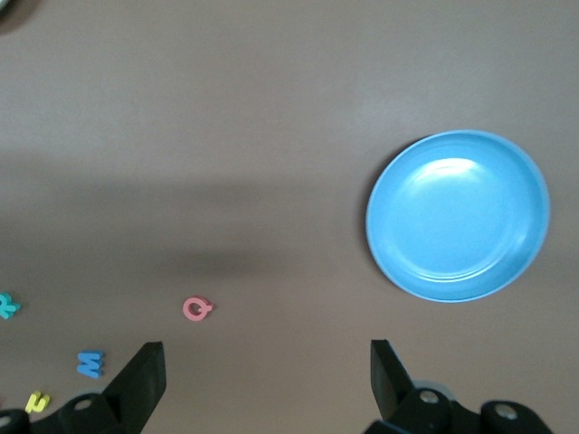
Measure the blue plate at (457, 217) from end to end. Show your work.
Actual span ≈ 19.8 cm
Endpoints: (366, 216), (548, 216)
Apparent span = 548 - 366 = 182 px
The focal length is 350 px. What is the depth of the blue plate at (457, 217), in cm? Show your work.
Depth = focal length · actual span / apparent span = 350 · 19.8 / 182 = 38.1 cm
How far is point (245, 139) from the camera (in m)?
0.414
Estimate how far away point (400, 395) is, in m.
0.112
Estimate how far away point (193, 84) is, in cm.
40.5
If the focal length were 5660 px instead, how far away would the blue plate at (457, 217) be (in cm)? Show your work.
Depth = focal length · actual span / apparent span = 5660 · 19.8 / 182 = 615.8 cm
